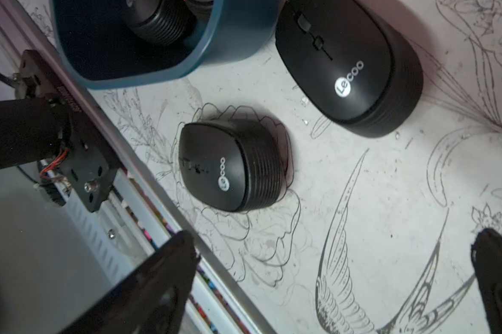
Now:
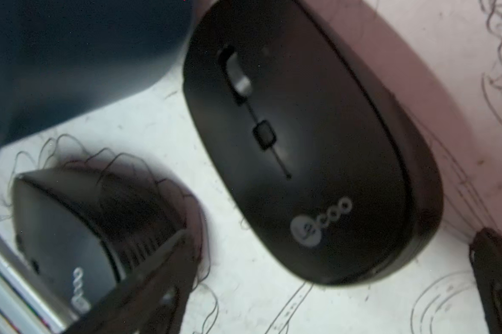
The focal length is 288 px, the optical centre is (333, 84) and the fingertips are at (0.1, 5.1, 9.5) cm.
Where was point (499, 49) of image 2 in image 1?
out of view
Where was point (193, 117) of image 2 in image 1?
[282, 52]
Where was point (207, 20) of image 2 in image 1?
[286, 4]
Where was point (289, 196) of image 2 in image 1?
[332, 70]
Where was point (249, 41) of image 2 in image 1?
[307, 4]
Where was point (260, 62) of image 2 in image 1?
[313, 11]
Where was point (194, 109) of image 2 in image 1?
[283, 47]
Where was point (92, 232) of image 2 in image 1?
[229, 135]
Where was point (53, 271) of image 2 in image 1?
[208, 166]
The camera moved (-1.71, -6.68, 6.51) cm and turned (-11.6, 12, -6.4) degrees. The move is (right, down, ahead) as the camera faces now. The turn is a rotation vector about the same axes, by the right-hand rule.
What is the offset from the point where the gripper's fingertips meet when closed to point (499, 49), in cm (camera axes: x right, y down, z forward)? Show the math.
Same point in image 1: out of view, so can't triangulate
Depth ≈ 8.6 cm
Right of the camera = (x - centre x) · depth / focal length = (499 - 333) · 8.6 / 288 = 5.0 cm
Down from the camera = (y - centre y) · depth / focal length = (49 - 84) · 8.6 / 288 = -1.0 cm
Offset = (right, down, depth) - fingertips = (5.0, -1.0, 8.6) - (0.1, 5.1, 9.5) = (4.9, -6.1, -0.9) cm
Between the fingers? no
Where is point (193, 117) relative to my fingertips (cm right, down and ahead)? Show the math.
Same point in image 1: (282, 52)
Lens distortion: small
Corrected for the turn = (282, 52) rotated by (11.6, -12, 6.4) degrees = (220, -23)
Parallax in y = -23 - 117 = -140 px
Pixels from centre = -23 - 84 = -107 px
Depth = (focal length · move down - pixels from centre · move ahead) / parallax = (288 · (-6.68) - (-107) · 6.51) / (-140) = (-1923.84 - (-696.57)) / (-140) = -1227.27 / (-140) = 8.8 cm
Right of the camera = (x - centre x) · depth / focal length = (193 - 333) · 8.8 / 288 = -4.3 cm
Down from the camera = (y - centre y) · depth / focal length = (117 - 84) · 8.8 / 288 = 1.0 cm
Offset = (right, down, depth) - fingertips = (-4.3, 1.0, 8.8) - (0.1, 5.1, 9.5) = (-4.4, -4.1, -0.7) cm
Between the fingers? no
